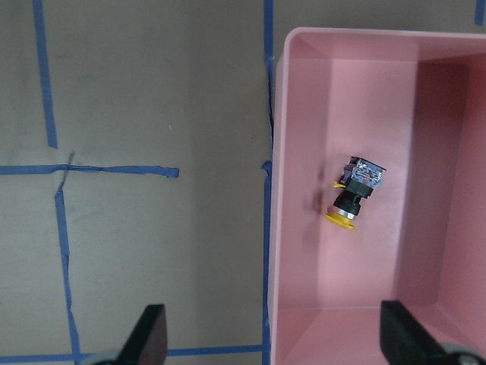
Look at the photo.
The move that takes the tool tip to the button at (355, 195), in its own frame, is 10.7 centimeters to the right, 2.2 centimeters up and 22.8 centimeters forward.
